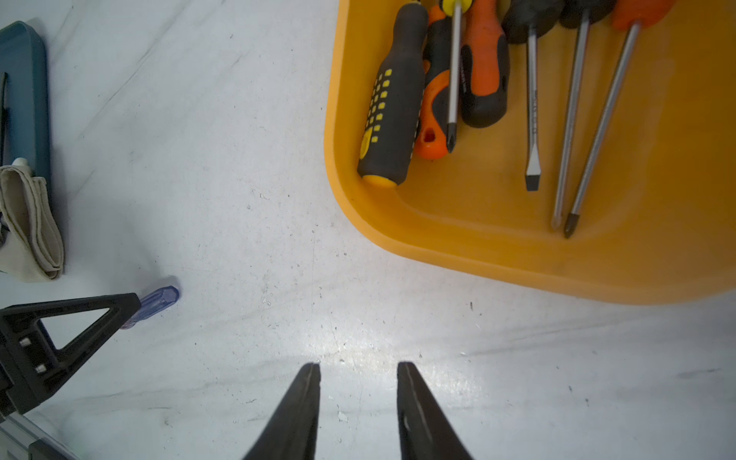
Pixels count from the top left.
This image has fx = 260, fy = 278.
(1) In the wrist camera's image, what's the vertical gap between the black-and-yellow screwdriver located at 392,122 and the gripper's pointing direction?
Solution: up by 0.075 m
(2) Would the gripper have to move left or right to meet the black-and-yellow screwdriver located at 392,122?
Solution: right
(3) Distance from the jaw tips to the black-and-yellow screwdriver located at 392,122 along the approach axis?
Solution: 0.077 m
